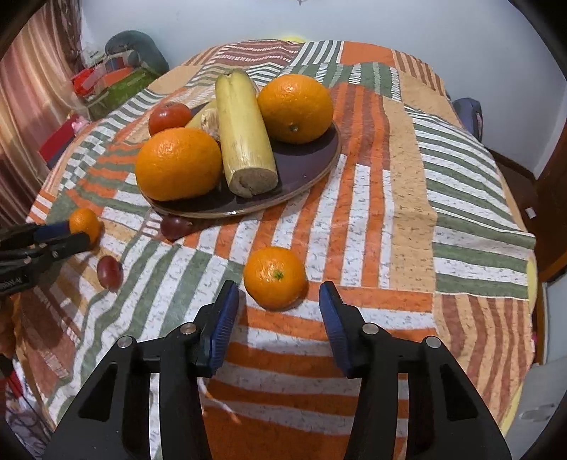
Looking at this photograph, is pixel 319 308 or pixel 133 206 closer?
pixel 319 308

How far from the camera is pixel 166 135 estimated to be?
0.118 m

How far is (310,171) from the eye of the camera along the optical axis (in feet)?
0.519

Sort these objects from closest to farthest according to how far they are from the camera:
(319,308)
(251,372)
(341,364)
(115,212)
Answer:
(341,364) → (251,372) → (319,308) → (115,212)

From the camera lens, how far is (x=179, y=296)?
0.400ft

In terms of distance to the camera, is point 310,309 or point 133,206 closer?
point 310,309

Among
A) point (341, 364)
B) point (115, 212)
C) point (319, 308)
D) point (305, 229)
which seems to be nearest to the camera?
point (341, 364)

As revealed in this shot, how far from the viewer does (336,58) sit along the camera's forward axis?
1.070 feet

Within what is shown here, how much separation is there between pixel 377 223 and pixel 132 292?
174mm

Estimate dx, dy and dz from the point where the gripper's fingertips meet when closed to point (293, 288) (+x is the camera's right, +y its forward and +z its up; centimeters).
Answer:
(0.7, -1.9, 0.9)

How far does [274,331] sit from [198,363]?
6.0cm

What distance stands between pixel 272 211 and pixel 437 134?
0.728 ft

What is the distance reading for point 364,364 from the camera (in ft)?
0.207

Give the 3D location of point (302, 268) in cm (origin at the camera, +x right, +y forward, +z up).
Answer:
(1.4, 11.7, -1.8)

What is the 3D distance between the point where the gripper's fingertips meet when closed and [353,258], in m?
0.052

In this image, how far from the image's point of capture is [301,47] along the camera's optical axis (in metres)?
0.396

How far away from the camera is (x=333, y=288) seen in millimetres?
109

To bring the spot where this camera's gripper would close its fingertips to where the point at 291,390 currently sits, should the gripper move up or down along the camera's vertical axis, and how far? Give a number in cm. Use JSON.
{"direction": "down", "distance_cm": 4.1}

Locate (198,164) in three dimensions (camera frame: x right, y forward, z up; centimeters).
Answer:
(-4.7, 12.1, 4.2)

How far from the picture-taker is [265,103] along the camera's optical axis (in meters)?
0.155

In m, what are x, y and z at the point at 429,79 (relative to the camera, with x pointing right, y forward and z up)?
(0.318, 0.284, 0.324)

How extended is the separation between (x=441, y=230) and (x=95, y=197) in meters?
0.346

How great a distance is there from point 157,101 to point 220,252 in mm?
383

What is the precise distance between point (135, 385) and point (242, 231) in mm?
109

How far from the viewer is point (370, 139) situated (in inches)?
7.14

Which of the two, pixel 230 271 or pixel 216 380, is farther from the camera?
pixel 230 271

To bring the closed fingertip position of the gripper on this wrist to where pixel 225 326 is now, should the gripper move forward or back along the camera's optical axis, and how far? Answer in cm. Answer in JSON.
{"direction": "back", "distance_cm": 4.5}
